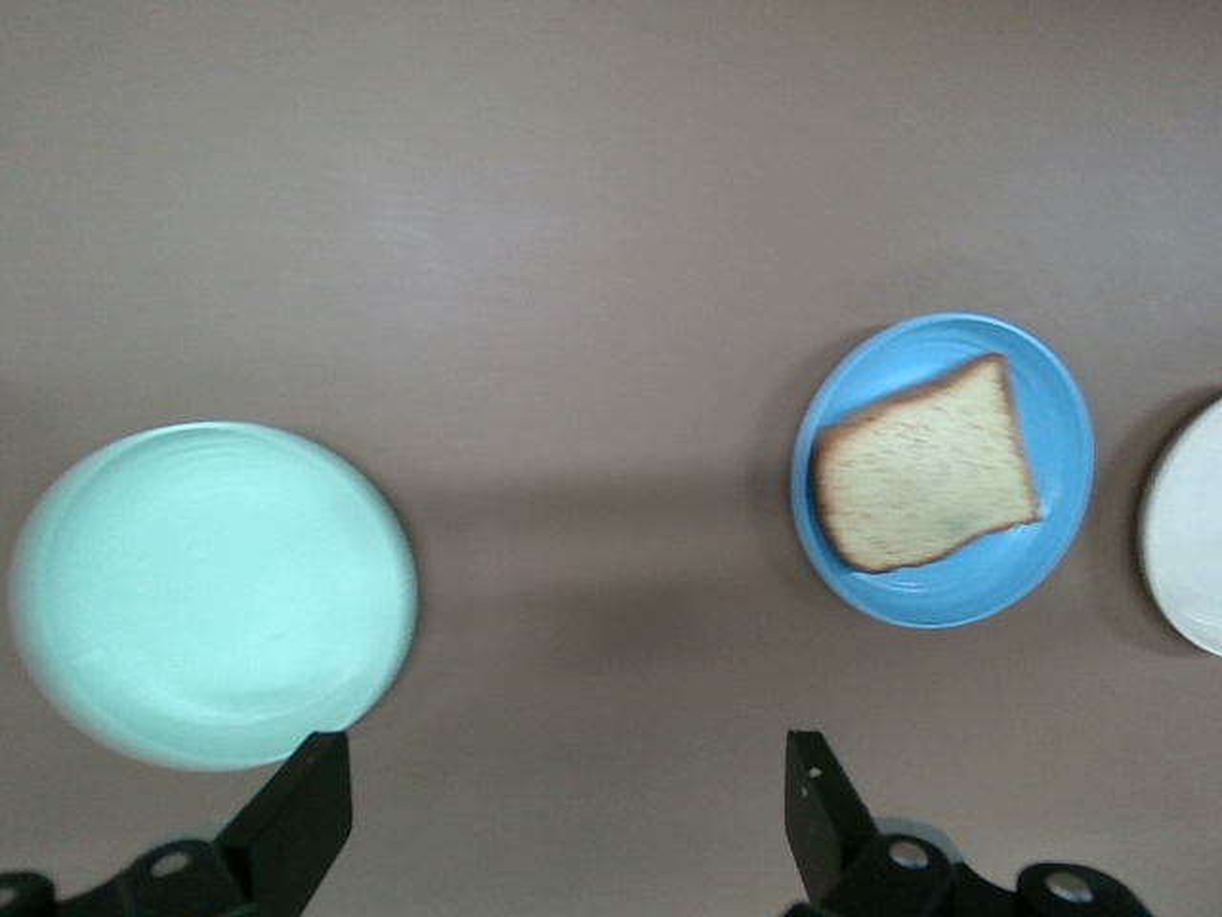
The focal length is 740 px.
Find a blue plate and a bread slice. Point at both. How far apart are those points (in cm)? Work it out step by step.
Blue plate: at (999, 568), depth ≈ 48.1 cm
Bread slice: at (923, 472), depth ≈ 45.3 cm
Gap in the image plane ≈ 8.8 cm
Depth gap = 48.1 - 45.3 = 2.8 cm
Straight-line distance = √(gap in the image plane² + depth gap²) = √(8.8² + 2.8²) = 9.2 cm
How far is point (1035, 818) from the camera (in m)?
0.540
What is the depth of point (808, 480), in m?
0.464
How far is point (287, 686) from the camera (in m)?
0.439
